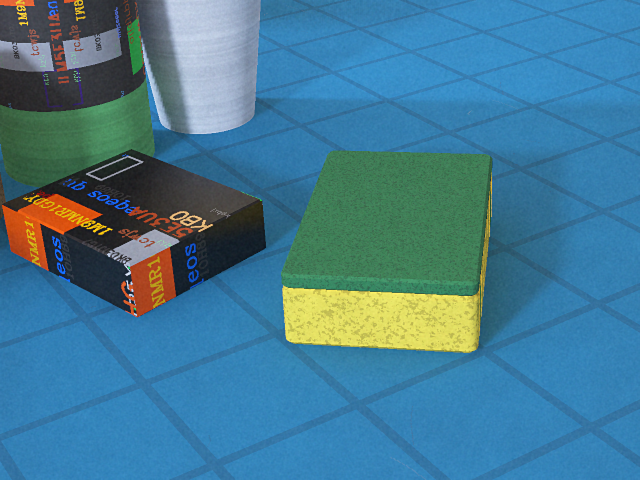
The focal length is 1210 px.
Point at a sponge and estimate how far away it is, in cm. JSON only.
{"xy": [391, 252], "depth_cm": 44.7}
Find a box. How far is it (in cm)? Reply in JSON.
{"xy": [135, 229], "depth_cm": 48.7}
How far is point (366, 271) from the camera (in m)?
0.435
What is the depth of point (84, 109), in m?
0.565
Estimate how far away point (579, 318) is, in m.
0.458
